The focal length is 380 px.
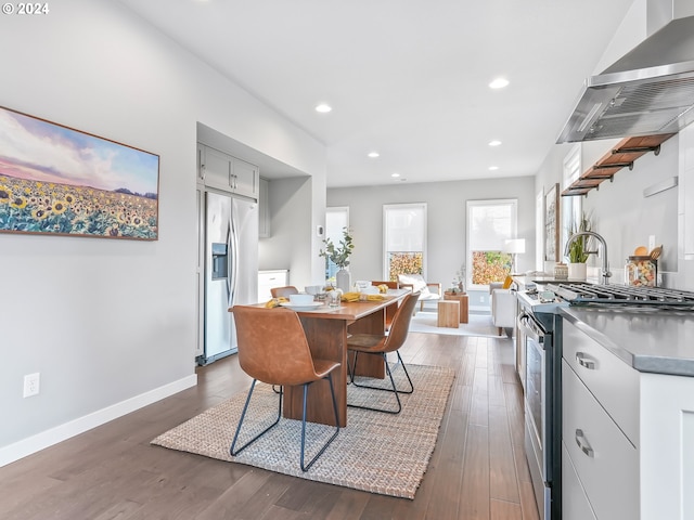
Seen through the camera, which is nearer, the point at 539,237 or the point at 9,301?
the point at 9,301

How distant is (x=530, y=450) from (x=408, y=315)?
1102mm

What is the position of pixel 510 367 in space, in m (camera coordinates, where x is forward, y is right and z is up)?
(3.76, 1.62, -1.07)

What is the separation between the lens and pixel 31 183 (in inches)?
81.0

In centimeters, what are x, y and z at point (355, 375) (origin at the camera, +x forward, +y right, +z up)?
(343, 7, -105)

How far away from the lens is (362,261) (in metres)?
8.82

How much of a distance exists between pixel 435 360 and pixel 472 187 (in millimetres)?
5000

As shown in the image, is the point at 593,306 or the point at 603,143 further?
the point at 603,143

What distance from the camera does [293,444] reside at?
7.11 feet

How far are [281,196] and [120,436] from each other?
12.4 feet

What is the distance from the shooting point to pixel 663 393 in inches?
28.3

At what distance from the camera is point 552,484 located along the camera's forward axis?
4.77ft

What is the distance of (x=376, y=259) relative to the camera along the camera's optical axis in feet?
28.5

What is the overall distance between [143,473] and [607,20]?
13.2 feet

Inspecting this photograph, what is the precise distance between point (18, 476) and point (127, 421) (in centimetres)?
66

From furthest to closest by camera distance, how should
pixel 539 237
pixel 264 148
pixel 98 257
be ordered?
pixel 539 237
pixel 264 148
pixel 98 257

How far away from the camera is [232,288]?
13.5ft

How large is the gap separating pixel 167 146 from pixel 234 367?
2.13 meters

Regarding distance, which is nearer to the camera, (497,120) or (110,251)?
(110,251)

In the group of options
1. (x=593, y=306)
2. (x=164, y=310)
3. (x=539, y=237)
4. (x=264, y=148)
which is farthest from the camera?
(x=539, y=237)

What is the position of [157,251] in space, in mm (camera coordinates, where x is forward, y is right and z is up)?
(2877, -1440, 62)

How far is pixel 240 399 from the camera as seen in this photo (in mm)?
2875

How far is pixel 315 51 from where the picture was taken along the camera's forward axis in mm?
3115
